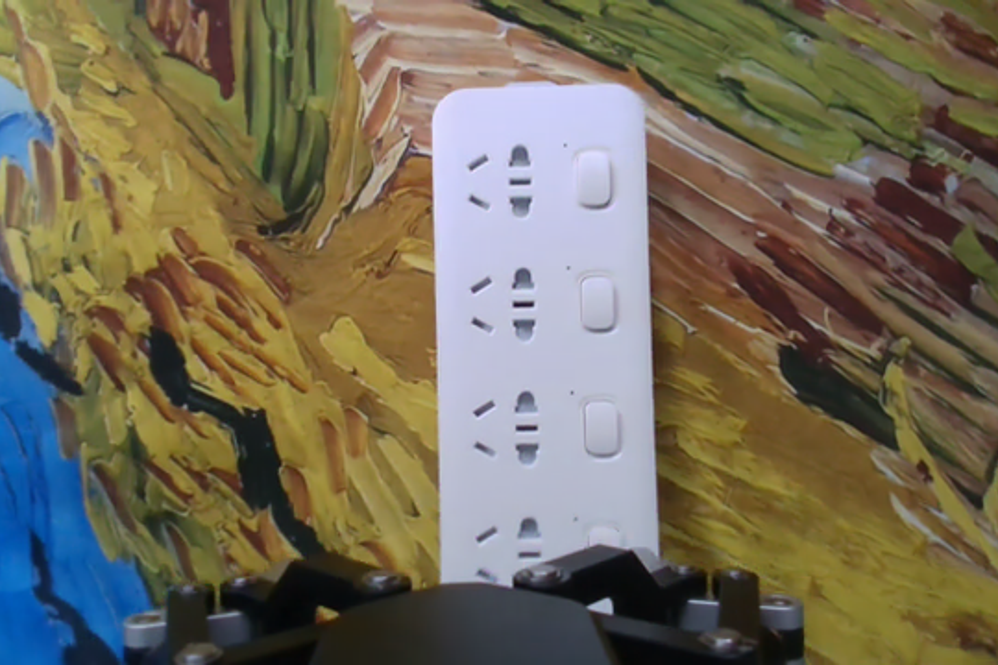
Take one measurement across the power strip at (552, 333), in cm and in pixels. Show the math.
True size ≈ 7.2 cm
Edges: (437, 336), (651, 331)
Apparent size = sqrt((651 - 437)^2 + (336 - 331)^2) = 214 px
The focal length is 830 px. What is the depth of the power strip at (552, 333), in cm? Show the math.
Distance from the camera = focal length * true size / apparent size = 830 * 7.2 / 214 = 27.9 cm
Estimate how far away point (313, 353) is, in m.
0.309
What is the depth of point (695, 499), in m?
0.306
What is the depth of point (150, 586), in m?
0.308
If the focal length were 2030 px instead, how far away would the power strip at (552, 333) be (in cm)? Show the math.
Distance from the camera = focal length * true size / apparent size = 2030 * 7.2 / 214 = 68.3 cm
